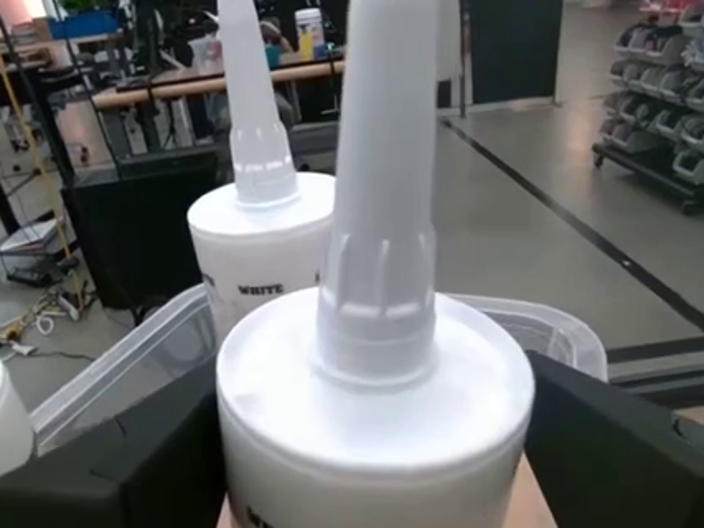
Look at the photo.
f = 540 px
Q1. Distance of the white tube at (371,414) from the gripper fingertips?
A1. 3.3 centimeters

